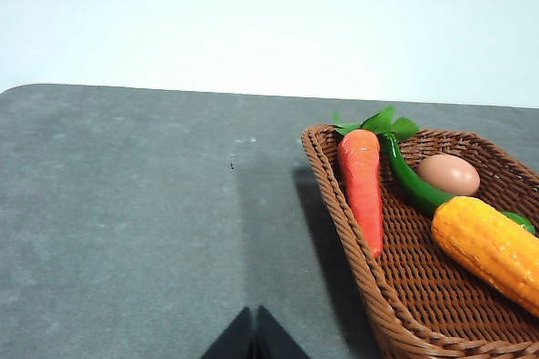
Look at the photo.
distance from fingertips to the corn in millimetres? Return JSON.
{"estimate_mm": 235}
Work out how far left or right the brown wicker basket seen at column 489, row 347 is from the claw. Give it in millimetres. Return JSON. Use signs: + is right.
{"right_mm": 106}
I need the approach-axis distance from the fingertips to the brown wicker basket. Give it in millimetres. Return JSON.
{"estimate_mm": 52}
